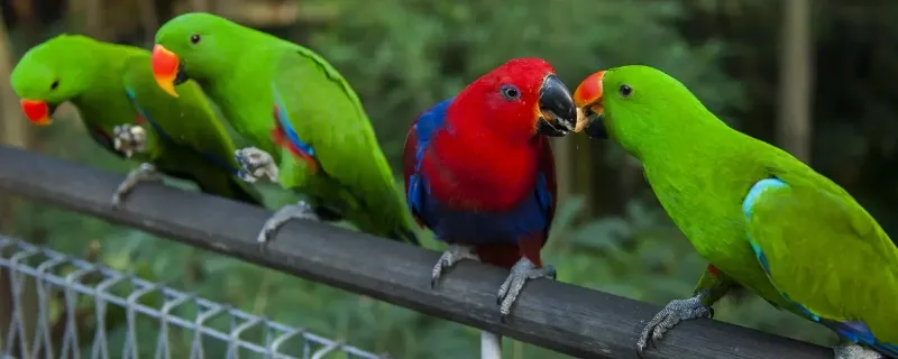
If I'm looking through this camera, how far away is the red parrot at [491, 171]?
approximately 110.9 cm
If I'm looking through this camera, how far away is the spot at pixel [324, 264]?
approximately 114.8 cm
If I'm looking through this camera, how far away is the spot at pixel [295, 64]?
approximately 125.0 cm
If I'm looking through this camera, how far away is the spot at pixel [95, 116]?
approximately 142.7 cm
If I'm looking through this camera, how far away is the spot at pixel [694, 158]?
approximately 100.3 cm
Kindly provide the distance between the red parrot at [491, 171] and the spot at pixel [324, 264].
approximately 17.4 cm
